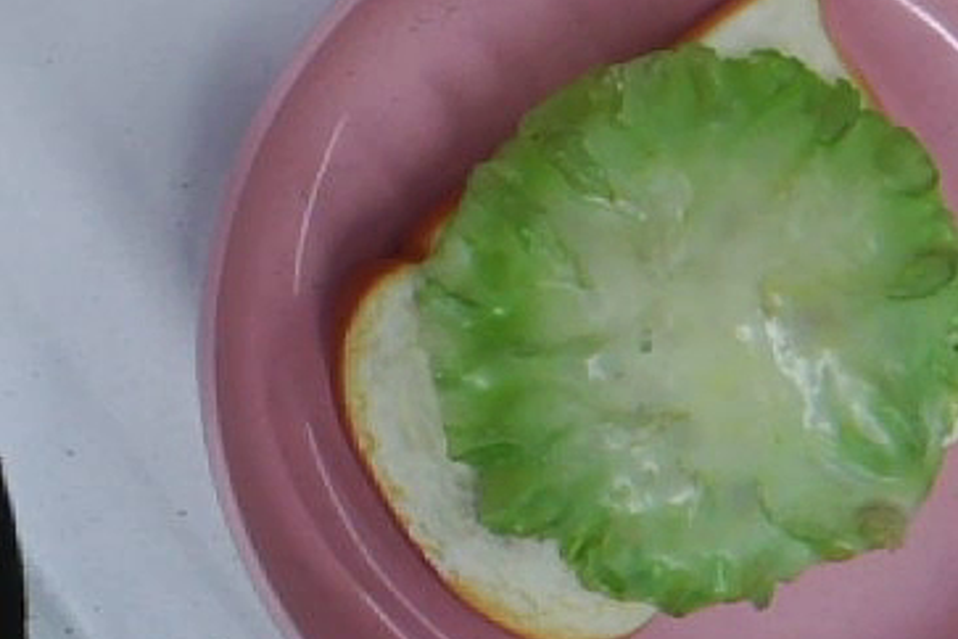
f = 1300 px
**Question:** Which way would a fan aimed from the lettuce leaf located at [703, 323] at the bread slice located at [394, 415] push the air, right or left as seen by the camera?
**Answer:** left

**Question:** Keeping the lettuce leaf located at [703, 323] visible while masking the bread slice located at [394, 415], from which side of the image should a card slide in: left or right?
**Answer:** left

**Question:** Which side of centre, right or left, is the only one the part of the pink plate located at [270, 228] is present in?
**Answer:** left

